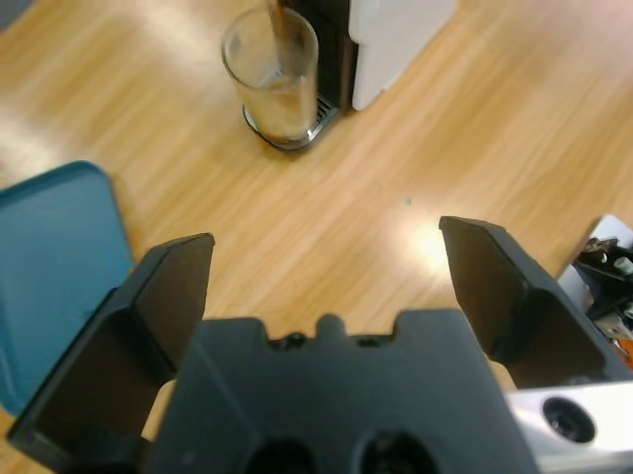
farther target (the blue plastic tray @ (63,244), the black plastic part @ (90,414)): blue plastic tray
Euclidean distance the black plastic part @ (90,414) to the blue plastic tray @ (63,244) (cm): 33.5
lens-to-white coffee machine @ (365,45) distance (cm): 23.2
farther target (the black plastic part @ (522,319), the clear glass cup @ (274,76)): clear glass cup
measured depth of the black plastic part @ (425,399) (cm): 4.5
